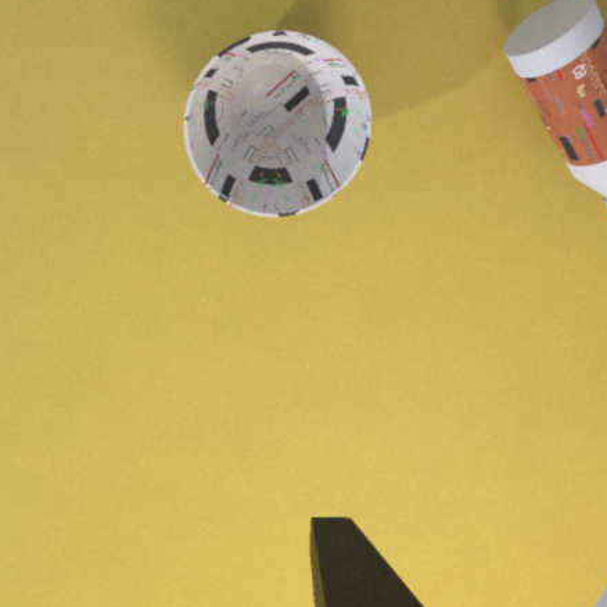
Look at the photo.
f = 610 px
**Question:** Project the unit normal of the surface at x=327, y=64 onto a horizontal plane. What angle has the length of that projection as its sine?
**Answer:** 64°

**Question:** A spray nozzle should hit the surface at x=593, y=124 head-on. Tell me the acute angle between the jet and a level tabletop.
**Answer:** 74°

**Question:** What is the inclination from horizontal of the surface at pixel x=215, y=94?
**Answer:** 59°

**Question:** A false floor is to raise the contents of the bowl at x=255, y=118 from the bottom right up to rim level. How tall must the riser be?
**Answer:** 5 centimetres

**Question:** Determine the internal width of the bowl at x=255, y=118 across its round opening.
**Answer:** 10 centimetres

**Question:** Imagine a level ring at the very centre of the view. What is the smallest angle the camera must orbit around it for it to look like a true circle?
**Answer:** 36°

